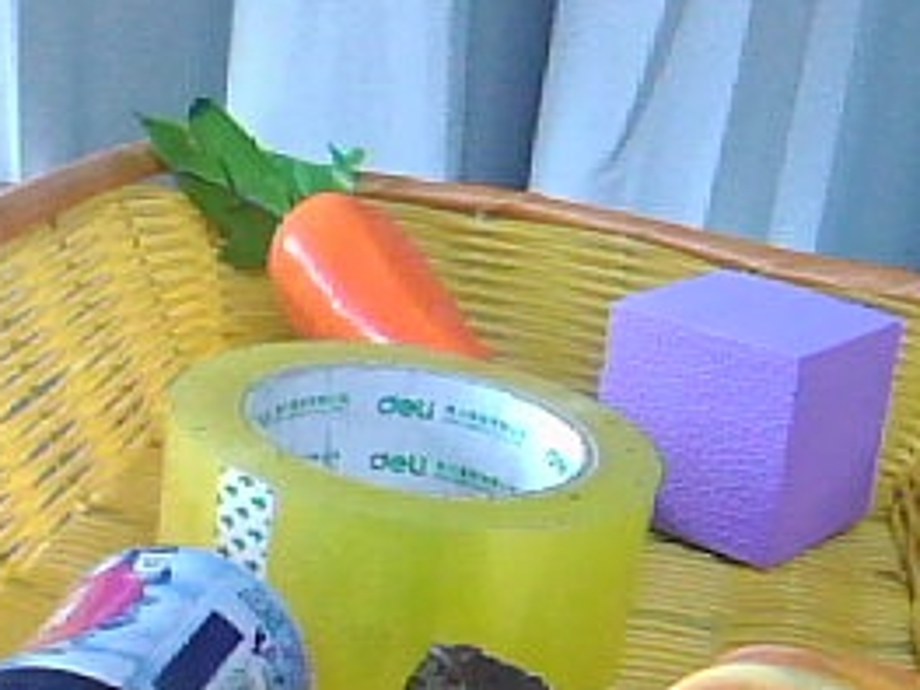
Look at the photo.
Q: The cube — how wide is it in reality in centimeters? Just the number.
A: 7.9
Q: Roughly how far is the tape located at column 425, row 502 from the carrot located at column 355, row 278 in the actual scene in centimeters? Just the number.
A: 16.3
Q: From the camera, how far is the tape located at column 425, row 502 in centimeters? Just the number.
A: 34.3
